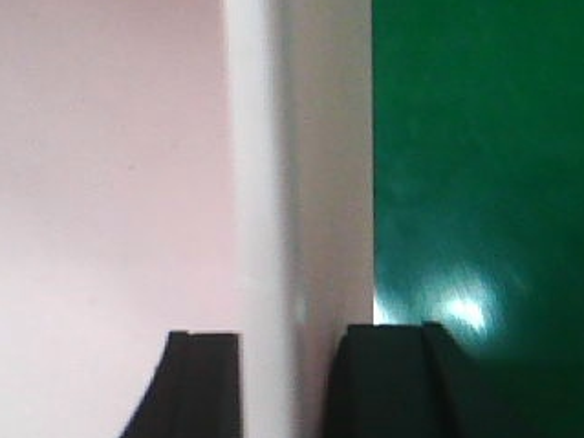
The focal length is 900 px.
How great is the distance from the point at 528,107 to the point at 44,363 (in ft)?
0.834

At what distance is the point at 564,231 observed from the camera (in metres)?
0.378

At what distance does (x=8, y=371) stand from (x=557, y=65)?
27.8cm

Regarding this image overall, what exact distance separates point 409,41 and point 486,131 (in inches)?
2.16

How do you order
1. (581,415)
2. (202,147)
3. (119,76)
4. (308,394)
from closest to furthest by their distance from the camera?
(308,394) → (119,76) → (202,147) → (581,415)

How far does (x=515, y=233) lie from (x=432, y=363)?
28.1 centimetres

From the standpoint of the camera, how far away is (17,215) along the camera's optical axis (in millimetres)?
212

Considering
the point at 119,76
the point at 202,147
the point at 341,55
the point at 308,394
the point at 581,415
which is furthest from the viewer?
the point at 581,415

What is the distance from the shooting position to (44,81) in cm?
20.9

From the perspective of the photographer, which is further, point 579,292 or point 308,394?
point 579,292

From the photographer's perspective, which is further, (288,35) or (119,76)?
(119,76)

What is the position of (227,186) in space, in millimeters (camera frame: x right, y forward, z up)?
(-18, 254, 9)

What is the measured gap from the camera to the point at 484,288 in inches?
14.72

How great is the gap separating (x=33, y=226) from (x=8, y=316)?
0.021 metres

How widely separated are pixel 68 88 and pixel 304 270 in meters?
0.124

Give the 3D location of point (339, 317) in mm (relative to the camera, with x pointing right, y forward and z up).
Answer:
(7, 130, -14)

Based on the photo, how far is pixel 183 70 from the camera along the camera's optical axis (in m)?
0.229

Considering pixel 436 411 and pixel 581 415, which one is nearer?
pixel 436 411

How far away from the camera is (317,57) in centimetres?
13.4

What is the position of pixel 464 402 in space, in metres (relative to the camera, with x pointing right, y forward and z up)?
(0.018, 0.099, -0.020)

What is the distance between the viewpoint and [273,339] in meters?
0.094

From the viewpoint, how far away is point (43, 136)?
21.0 cm

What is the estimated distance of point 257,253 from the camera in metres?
0.097
